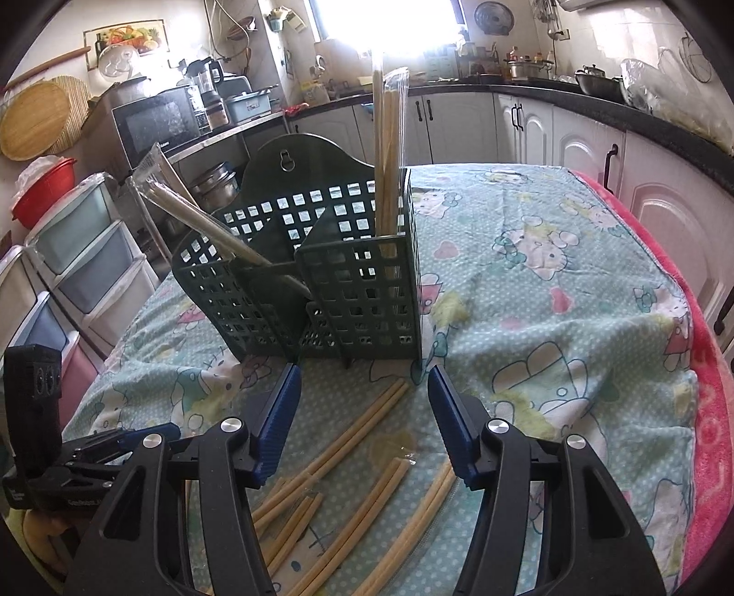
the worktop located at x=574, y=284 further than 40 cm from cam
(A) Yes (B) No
(B) No
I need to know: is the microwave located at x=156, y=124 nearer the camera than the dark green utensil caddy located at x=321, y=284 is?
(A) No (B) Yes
(A) No
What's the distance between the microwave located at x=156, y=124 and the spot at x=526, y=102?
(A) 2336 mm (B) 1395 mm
(B) 1395 mm
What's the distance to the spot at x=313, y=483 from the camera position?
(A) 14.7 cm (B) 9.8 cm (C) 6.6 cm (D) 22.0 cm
(A) 14.7 cm
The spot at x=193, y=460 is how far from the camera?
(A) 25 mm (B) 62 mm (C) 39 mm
(B) 62 mm
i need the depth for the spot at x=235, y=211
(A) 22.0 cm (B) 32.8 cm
(A) 22.0 cm
